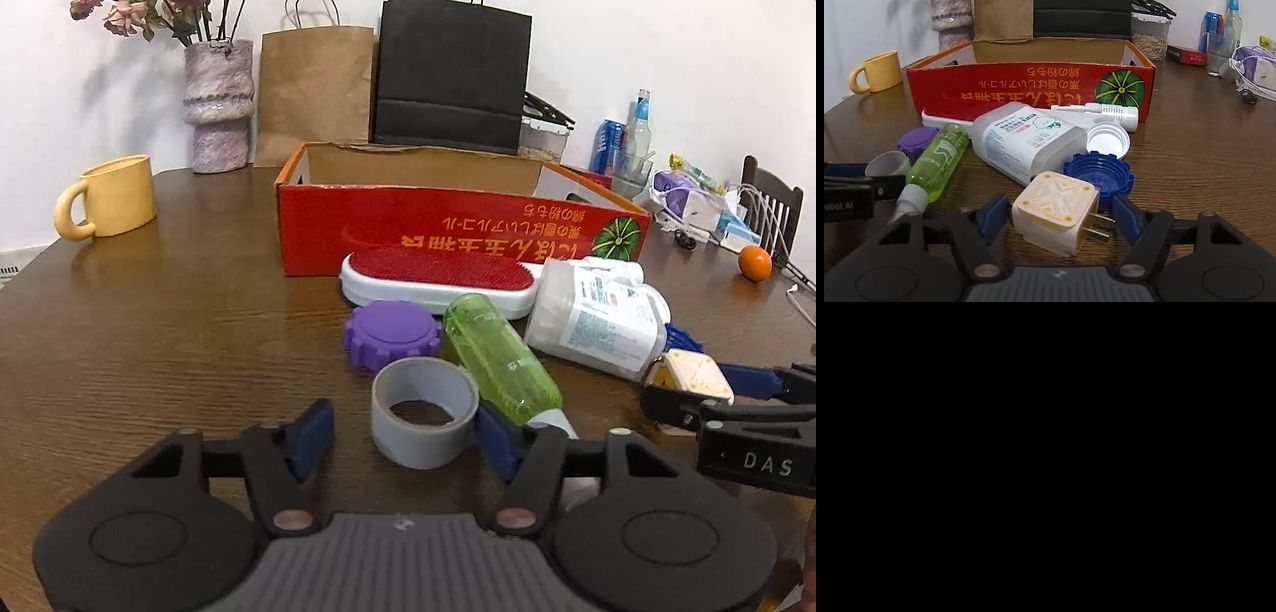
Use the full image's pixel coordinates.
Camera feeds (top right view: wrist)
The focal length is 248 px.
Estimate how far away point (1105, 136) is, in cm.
23.2
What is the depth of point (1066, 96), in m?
0.292
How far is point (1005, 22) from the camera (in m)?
0.648
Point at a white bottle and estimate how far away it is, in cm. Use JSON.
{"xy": [1027, 142], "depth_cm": 18.4}
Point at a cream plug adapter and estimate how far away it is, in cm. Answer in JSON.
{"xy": [1054, 205], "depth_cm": 14.0}
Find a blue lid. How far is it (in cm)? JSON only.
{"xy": [1099, 172], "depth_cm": 19.1}
